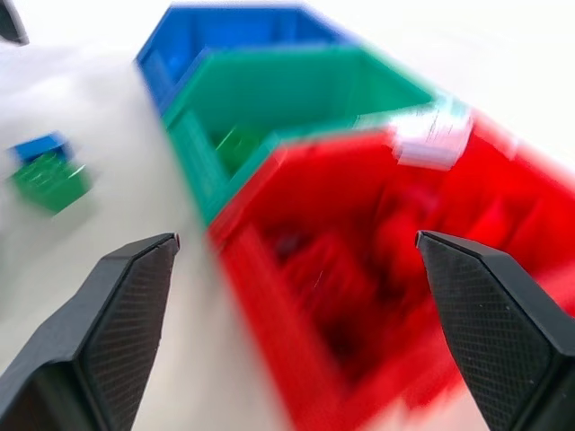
farther from camera (the point at <90, 180> vs the point at <401, 193>)	the point at <90, 180>
farther from camera (the point at <233, 190> vs the point at <458, 338>)	the point at <233, 190>
farther from camera (the point at <265, 155> vs the point at <338, 38>)	the point at <338, 38>
